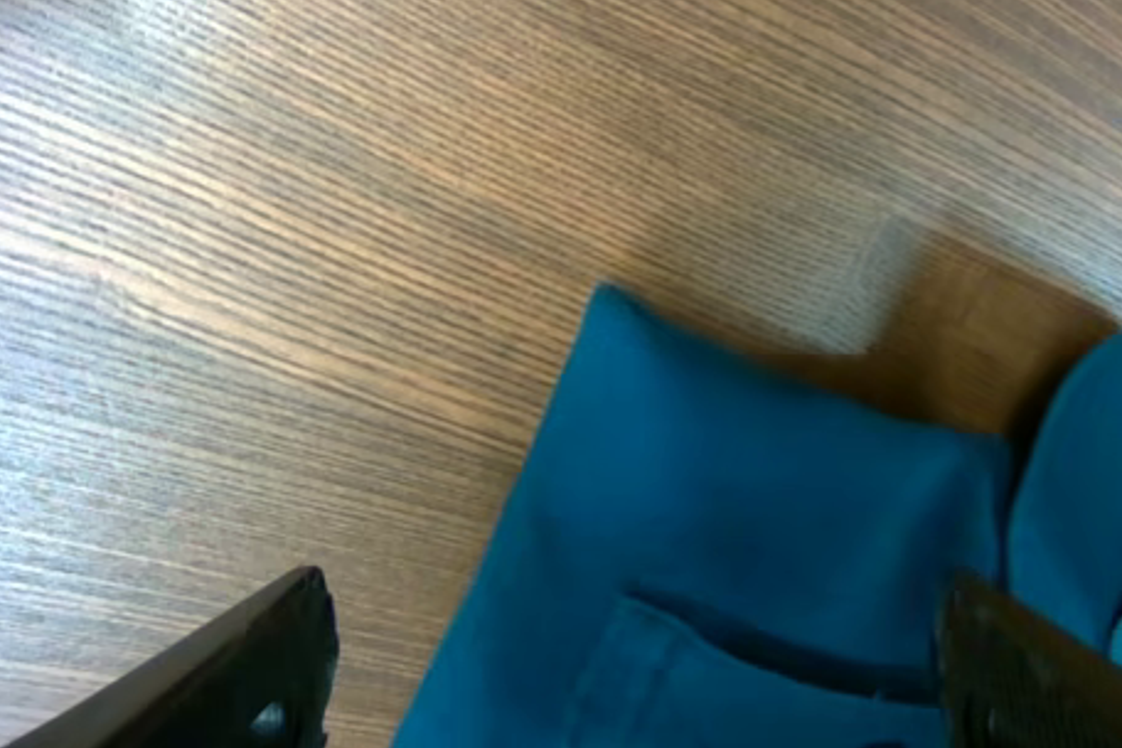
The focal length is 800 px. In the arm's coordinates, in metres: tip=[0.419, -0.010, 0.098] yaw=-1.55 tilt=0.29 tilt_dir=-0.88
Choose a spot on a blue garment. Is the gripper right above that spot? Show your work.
Blue garment: at (786, 596)
Going straight down, the gripper lands at: (535, 340)
Error right in the image ≈ 0.065 m
Error up in the image ≈ -0.073 m
Image right, in the arm's axes = (cos(yaw), sin(yaw)) = (cos(-1.55), sin(-1.55)) = (0.021, -1.000)
Image up, in the arm's axes = (-sin(yaw), cos(yaw)) = (1.000, 0.021)
Move = error right × image right + error up × image up = 0.065 × (0.021, -1.000) + (-0.073) × (1.000, 0.021) = (-0.072, -0.067) m
Target = tip + move = (0.419, -0.010) + (-0.072, -0.067) = (0.347, -0.077) m
Distance to move = √((-0.072)² + (-0.067)²) = 0.098 m
Lined up (within 0.02 m)? 0.098 ≥ 0.02, so no
